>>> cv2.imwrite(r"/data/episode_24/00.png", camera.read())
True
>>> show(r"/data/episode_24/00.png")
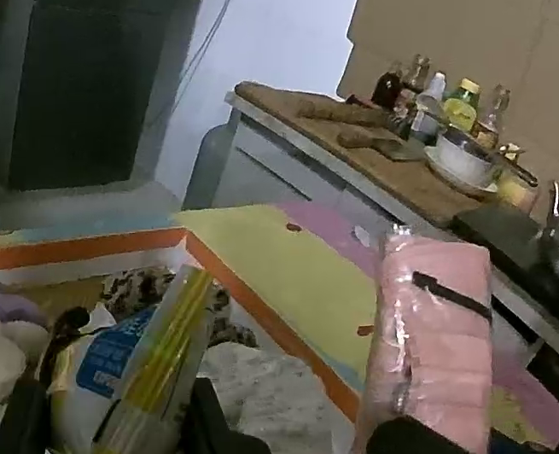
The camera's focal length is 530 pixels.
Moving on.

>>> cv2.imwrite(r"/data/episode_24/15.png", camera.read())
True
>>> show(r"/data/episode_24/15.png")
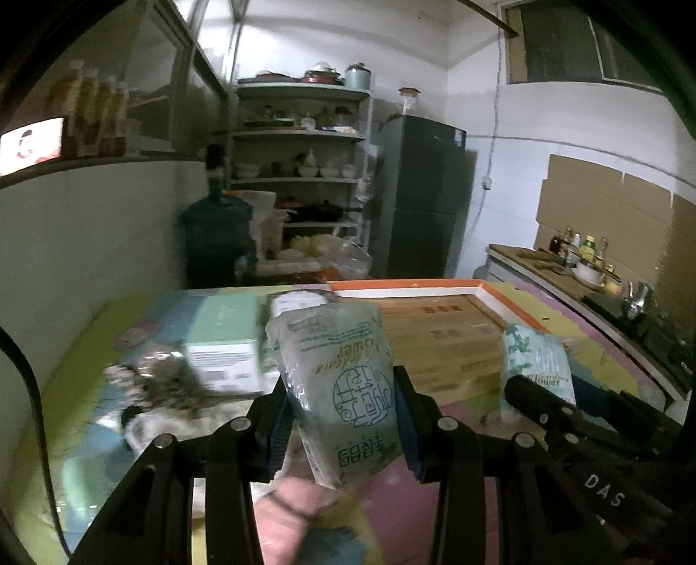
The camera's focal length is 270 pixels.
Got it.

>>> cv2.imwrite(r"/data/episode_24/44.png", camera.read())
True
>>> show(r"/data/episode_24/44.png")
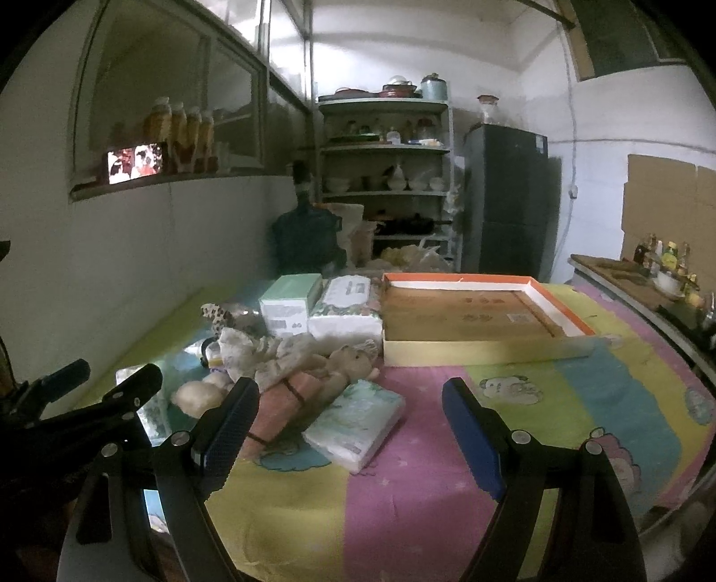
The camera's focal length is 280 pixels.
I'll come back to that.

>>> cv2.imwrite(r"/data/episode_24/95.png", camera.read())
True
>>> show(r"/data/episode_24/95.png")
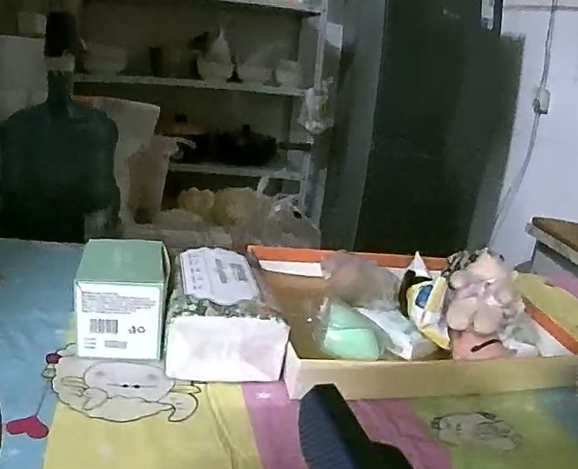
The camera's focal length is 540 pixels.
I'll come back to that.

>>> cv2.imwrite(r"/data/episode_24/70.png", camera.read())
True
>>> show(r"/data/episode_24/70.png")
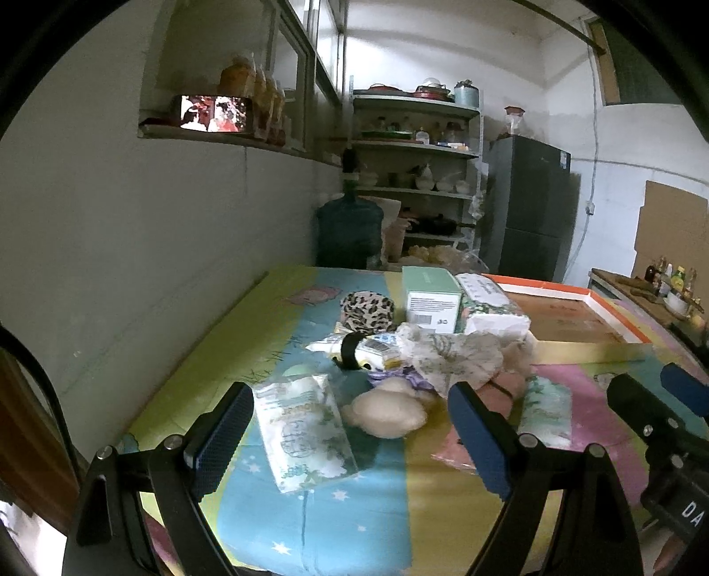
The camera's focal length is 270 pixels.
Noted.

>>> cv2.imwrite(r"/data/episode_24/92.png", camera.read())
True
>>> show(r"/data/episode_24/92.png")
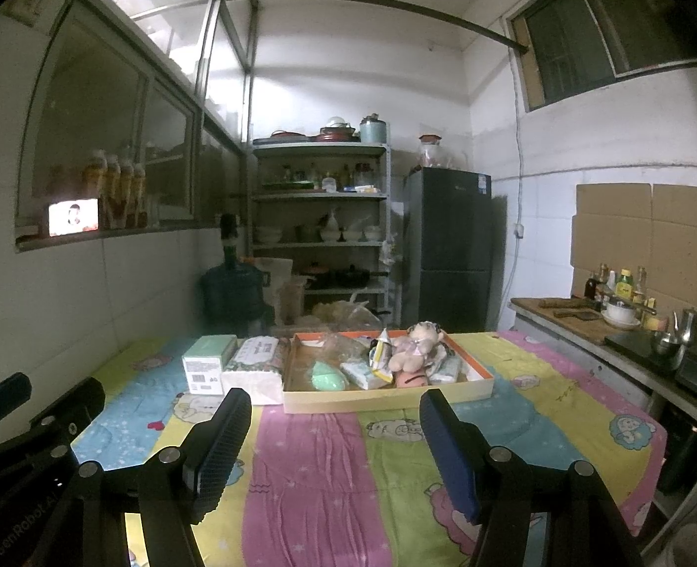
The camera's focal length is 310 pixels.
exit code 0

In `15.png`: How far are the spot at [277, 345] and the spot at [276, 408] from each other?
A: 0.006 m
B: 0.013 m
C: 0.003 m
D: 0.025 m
D: 0.025 m
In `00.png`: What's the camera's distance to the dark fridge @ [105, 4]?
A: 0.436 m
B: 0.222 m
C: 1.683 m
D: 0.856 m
C: 1.683 m
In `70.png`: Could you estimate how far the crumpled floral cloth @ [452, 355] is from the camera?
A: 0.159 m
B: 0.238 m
B: 0.238 m
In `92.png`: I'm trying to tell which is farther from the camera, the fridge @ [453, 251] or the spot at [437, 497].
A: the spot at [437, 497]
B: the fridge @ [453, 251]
B: the fridge @ [453, 251]
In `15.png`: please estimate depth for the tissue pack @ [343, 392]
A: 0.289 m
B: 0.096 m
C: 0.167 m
B: 0.096 m
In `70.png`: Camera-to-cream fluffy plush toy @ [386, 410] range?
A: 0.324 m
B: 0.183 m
B: 0.183 m
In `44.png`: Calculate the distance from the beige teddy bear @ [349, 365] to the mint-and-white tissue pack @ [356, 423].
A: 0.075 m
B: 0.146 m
A: 0.075 m
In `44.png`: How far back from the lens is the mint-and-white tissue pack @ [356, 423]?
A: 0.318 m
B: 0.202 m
B: 0.202 m
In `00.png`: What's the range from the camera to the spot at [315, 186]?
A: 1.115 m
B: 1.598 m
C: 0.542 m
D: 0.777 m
A: 1.115 m
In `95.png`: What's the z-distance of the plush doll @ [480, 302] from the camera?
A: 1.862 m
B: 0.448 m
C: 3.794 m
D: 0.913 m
B: 0.448 m
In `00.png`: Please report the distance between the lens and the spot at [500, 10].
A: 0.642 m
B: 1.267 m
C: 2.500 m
B: 1.267 m
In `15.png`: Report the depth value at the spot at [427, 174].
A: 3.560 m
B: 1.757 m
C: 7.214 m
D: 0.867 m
B: 1.757 m
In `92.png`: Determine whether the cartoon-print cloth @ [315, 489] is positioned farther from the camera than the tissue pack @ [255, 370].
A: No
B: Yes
A: No
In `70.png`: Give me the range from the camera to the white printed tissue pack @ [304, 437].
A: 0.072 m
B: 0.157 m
B: 0.157 m
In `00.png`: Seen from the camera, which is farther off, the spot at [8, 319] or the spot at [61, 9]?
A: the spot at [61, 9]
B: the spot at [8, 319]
A: the spot at [61, 9]
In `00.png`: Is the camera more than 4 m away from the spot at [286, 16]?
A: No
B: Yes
A: No
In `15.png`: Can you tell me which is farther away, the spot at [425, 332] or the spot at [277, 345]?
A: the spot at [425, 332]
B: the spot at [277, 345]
A: the spot at [425, 332]
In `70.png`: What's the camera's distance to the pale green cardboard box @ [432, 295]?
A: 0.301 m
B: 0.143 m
A: 0.301 m
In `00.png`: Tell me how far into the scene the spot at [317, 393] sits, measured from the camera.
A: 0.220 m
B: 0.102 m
A: 0.220 m
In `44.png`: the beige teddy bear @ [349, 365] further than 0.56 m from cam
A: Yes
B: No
B: No
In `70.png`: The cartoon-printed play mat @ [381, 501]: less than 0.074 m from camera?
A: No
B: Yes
A: No
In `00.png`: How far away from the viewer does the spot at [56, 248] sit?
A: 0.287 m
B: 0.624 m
A: 0.287 m
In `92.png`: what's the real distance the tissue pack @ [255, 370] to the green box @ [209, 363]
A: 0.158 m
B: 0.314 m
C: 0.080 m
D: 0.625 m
C: 0.080 m
